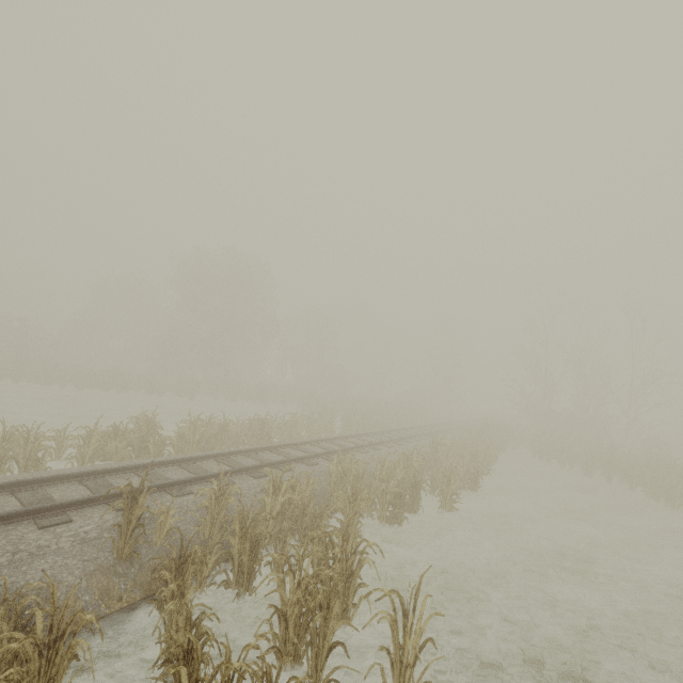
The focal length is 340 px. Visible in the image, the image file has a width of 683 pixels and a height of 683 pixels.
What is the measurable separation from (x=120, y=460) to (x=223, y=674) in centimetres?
927

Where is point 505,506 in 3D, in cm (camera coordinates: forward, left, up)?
(1383, -663, -668)

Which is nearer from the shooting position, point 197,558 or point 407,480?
point 197,558

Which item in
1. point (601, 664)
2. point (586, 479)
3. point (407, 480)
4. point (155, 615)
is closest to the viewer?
point (155, 615)

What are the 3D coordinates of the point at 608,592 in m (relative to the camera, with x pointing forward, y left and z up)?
(8.41, -6.59, -6.19)

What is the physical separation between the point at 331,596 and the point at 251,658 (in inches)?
76.4

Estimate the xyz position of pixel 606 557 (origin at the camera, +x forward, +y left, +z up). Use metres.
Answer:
(10.37, -8.05, -6.56)

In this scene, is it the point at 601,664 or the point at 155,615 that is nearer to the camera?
the point at 155,615

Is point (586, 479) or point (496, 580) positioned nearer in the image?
point (496, 580)

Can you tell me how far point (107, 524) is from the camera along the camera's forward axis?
254 inches

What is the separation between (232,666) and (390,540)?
23.6ft

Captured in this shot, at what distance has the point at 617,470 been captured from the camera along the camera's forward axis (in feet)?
65.9

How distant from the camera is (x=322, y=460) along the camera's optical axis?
12867 mm

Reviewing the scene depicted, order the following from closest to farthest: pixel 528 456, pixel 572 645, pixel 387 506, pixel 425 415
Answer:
pixel 572 645 → pixel 387 506 → pixel 528 456 → pixel 425 415

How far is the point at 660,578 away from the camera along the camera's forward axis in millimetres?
9477

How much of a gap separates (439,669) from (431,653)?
0.31m

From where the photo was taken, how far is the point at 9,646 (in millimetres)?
3123

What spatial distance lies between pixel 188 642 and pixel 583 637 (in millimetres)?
7382

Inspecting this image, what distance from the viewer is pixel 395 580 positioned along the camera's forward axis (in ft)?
25.4

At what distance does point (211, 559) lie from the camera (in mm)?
6047
